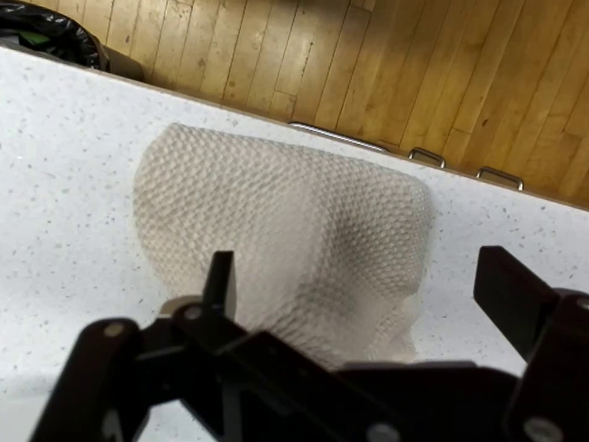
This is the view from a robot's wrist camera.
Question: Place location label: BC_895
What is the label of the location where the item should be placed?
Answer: The item should go to the location labelled BC_895.

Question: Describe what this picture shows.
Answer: A black gripper is over a textured beige cloth on a speckled white countertop, with metal handles along the counter's edge, a wooden floor beyond it and a black bag lining a bin in the top left corner.

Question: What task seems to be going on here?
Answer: Handling a cloth, perhaps folding it or wiping the counter

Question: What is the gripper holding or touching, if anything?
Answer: Apparently the beige cloth

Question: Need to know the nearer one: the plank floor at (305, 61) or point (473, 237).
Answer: point (473, 237)

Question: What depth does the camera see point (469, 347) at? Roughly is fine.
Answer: 34 cm

